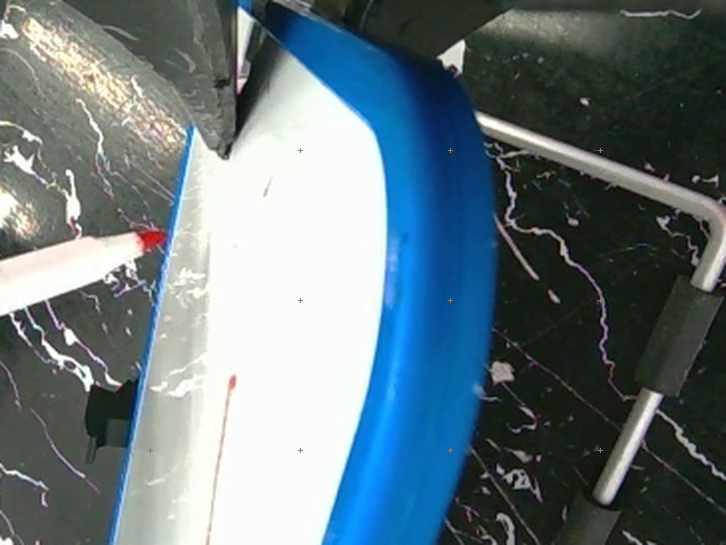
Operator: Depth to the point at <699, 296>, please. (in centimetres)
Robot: 18.7
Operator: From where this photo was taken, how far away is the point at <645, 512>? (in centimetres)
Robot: 20.7
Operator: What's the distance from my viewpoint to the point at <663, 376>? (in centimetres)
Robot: 19.4
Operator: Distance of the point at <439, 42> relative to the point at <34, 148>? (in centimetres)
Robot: 26.8
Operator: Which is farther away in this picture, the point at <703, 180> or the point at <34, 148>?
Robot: point at <34, 148>
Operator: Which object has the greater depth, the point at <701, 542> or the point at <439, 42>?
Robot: point at <701, 542>
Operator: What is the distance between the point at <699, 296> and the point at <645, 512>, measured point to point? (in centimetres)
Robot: 5.9
